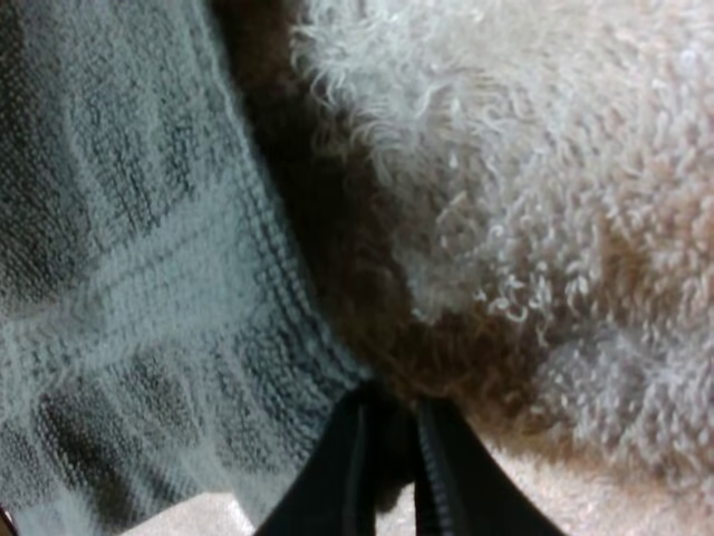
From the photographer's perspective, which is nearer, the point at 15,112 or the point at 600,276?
the point at 600,276

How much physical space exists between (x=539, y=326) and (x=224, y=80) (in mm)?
66

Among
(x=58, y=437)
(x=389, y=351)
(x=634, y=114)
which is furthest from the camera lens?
(x=58, y=437)

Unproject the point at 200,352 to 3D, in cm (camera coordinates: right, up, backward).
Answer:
(-3.6, -1.6, -14.7)

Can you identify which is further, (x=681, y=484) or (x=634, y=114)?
(x=681, y=484)

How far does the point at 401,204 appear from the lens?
114 mm

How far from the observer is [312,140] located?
11.9 cm

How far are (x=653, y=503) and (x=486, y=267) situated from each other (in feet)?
0.15

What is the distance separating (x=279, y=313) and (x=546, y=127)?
60 millimetres

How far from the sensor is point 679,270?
0.300ft

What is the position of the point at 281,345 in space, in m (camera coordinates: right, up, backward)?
(-0.016, -0.013, -0.130)

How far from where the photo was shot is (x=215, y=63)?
11.5 centimetres

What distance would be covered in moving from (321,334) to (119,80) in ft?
0.21

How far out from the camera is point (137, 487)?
0.19 meters

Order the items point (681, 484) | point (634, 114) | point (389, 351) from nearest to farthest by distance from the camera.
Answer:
1. point (634, 114)
2. point (681, 484)
3. point (389, 351)

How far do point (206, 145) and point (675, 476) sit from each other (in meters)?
0.10

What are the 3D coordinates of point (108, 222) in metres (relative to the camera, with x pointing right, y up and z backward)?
(-0.057, 0.012, -0.152)

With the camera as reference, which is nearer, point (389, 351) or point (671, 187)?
point (671, 187)

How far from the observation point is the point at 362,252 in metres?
0.12

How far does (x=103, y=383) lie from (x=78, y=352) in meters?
0.01

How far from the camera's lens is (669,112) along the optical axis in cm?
8.4

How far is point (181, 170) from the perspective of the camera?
0.435ft

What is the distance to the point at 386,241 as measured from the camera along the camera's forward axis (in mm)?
119
